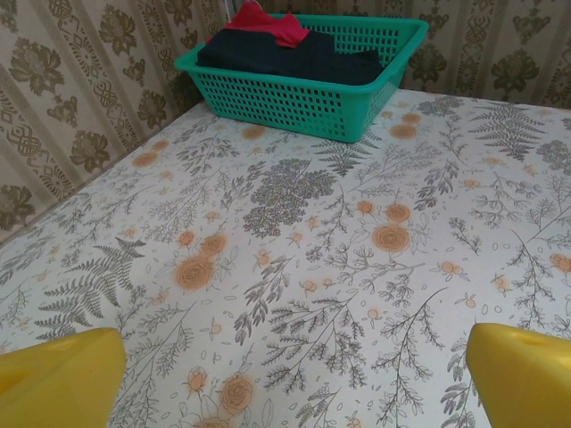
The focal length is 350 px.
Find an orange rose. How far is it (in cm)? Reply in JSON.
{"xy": [236, 391], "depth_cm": 28.7}
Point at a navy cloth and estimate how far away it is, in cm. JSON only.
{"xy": [235, 49], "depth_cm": 50.3}
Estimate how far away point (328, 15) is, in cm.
62.9
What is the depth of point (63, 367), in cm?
7.2
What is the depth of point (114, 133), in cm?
58.7
